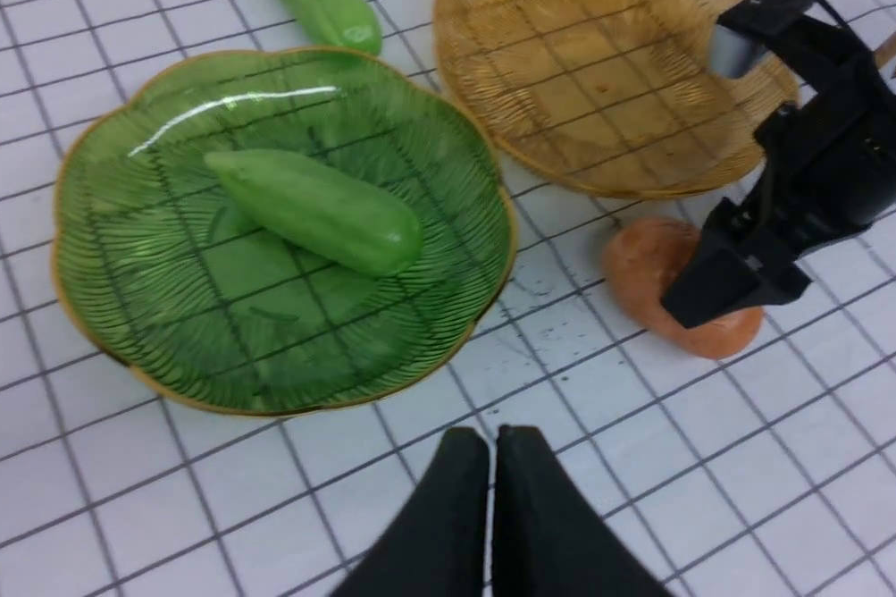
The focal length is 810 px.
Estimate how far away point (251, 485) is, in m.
0.404
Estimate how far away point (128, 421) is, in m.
0.413
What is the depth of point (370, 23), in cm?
53.2
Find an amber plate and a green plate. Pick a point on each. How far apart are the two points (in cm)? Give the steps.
Amber plate: pixel (598, 88), depth ~ 57.9 cm
Green plate: pixel (170, 328), depth ~ 44.0 cm
Gap across the image ~ 30.3 cm
Depth gap = 57.9 - 44.0 = 13.9 cm
Straight-line distance = sqrt(gap across the image**2 + depth gap**2) = sqrt(30.3**2 + 13.9**2) = 33.3 cm
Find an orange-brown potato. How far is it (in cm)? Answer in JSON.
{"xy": [647, 262], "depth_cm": 44.3}
